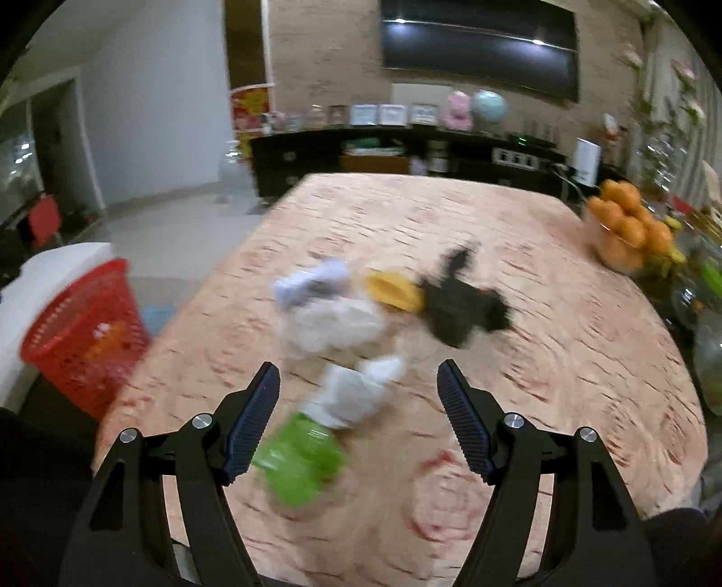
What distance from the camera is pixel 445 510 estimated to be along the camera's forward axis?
128 mm

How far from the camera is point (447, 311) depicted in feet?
0.669

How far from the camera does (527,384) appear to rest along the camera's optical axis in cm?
19.3

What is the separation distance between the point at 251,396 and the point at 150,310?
1.775 feet

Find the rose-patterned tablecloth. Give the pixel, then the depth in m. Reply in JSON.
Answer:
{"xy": [564, 338], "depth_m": 0.224}

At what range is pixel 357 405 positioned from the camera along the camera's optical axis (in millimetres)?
176

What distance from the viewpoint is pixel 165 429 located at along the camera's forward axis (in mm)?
167

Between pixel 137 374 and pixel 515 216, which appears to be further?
pixel 515 216

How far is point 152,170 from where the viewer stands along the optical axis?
191.3 cm

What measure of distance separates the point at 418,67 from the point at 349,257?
4.893 ft

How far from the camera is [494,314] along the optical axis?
0.220 metres

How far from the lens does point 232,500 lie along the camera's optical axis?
0.133 metres

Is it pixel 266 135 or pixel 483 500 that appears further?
pixel 266 135

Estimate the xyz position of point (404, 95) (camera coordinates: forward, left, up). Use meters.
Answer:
(1.332, -0.278, 1.207)

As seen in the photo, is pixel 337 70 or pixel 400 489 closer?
pixel 400 489

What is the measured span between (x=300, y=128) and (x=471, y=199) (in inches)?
47.24

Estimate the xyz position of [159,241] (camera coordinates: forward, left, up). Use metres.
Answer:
(1.397, 1.245, 0.348)

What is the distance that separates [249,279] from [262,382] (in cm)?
24.5
